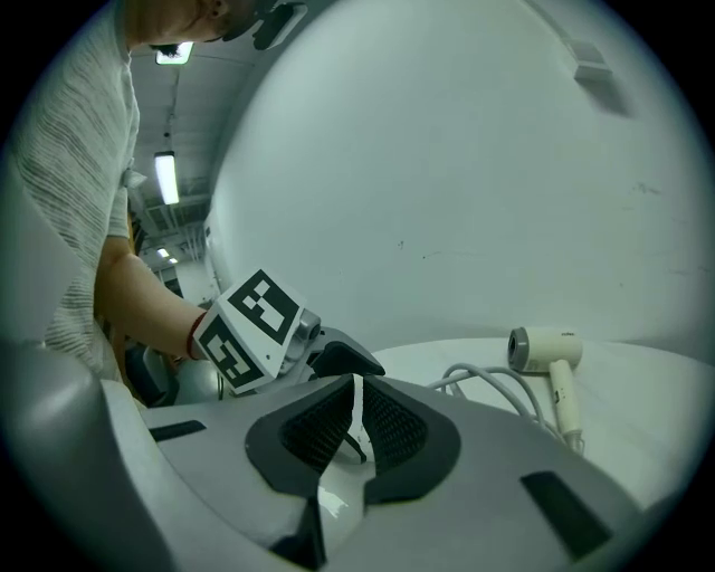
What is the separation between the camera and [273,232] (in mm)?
792

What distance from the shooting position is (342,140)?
0.41m

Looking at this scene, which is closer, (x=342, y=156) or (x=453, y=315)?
(x=453, y=315)

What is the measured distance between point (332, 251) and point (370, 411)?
1.726 ft

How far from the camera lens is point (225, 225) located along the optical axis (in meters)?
1.38

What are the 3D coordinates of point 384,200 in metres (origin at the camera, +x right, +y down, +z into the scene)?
(0.068, -0.219, 0.401)

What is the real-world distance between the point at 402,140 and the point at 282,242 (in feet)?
2.17

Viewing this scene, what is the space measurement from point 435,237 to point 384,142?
0.896 ft

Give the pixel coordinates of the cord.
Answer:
(494, 381)

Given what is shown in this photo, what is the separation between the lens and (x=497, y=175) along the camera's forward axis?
0.23 m

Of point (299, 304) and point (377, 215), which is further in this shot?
point (377, 215)

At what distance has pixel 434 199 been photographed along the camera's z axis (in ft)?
1.08

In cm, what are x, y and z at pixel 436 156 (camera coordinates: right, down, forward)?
(16.9, -28.1, 29.4)

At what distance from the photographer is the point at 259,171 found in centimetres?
73.4

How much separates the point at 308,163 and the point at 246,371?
0.66m

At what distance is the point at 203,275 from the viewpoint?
8.955 feet

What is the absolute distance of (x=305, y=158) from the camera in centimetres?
51.4

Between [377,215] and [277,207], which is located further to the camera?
[277,207]
